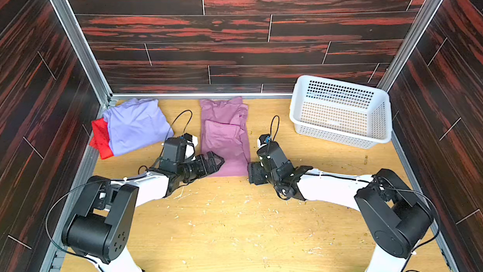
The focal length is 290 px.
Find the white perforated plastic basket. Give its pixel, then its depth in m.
(344, 112), 1.161 m
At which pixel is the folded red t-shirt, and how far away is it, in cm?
(99, 138), 105.7 cm
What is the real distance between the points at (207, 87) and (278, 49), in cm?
34.5
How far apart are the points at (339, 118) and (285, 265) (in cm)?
60.7
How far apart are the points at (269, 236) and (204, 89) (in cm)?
66.4
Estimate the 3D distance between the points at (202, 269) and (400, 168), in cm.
76.0
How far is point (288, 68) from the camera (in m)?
1.145
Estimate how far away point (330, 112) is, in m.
1.162
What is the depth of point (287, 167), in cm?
74.6
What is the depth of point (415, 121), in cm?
102.0
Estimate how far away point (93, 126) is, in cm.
107.0
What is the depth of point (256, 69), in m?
1.161
